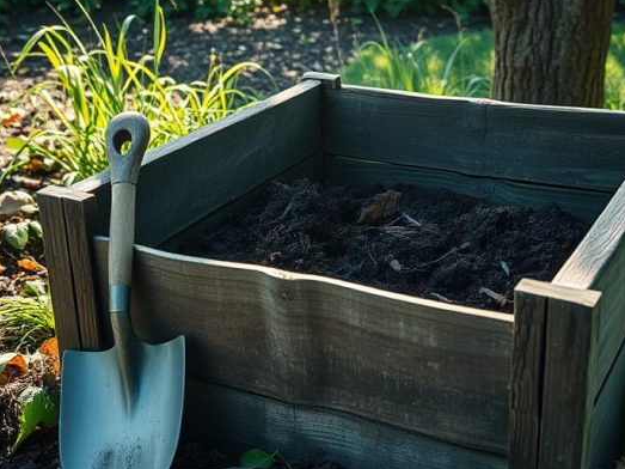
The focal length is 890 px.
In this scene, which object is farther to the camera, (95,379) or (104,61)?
(104,61)

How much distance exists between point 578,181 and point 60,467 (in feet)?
4.56

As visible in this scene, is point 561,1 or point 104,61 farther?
point 104,61

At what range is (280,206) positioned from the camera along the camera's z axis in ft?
7.29

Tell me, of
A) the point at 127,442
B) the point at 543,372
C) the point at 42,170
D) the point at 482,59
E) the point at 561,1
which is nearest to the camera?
the point at 543,372

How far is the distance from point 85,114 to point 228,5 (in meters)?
4.71

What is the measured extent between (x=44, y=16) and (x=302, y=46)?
227 cm

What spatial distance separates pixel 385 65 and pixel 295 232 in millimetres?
2494

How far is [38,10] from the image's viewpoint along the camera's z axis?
7.53m

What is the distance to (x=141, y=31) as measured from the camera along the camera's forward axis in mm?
6954

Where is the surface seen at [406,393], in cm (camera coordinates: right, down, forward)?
(16, 27, 153)

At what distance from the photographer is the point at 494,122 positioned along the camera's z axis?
2296mm

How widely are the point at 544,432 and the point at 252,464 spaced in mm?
632

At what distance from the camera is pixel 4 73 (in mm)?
5492

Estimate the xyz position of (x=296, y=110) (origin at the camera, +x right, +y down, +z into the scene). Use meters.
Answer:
(-0.04, -0.33, 2.40)

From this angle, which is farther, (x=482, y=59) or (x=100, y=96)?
(x=482, y=59)

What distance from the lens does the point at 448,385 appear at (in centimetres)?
148

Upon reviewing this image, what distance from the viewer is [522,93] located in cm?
303

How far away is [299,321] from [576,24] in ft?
5.82

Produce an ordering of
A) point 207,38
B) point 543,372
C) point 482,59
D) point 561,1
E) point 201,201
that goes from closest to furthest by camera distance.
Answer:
point 543,372 < point 201,201 < point 561,1 < point 482,59 < point 207,38

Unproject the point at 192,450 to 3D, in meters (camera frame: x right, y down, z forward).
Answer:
(-0.24, 0.44, 1.85)

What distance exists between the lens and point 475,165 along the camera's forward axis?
7.73 ft

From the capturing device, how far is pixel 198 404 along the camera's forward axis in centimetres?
183
